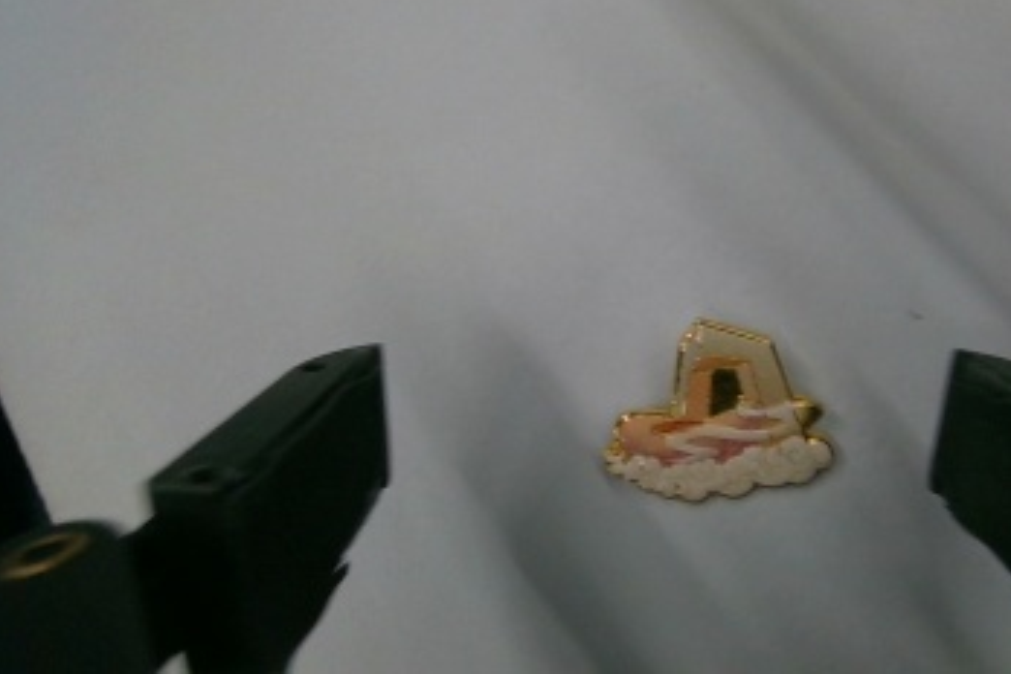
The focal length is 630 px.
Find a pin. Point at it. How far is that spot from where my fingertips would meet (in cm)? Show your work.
Where the fingertips would meet: at (644, 361), depth ≈ 11.2 cm
Pin: at (730, 440), depth ≈ 11.4 cm
Forward = object depth - fingertip depth = 11.4 - 11.2 = 0.2 cm
Right of the fingertips ≈ 1.6 cm
Down from the fingertips ≈ 1.4 cm
Distance = √(forward² + right² + down²) = √(0.2² + 1.6² + 1.4²) = 2.1 cm
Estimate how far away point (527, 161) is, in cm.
13.4
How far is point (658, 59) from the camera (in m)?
0.135
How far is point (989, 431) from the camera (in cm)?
7.6
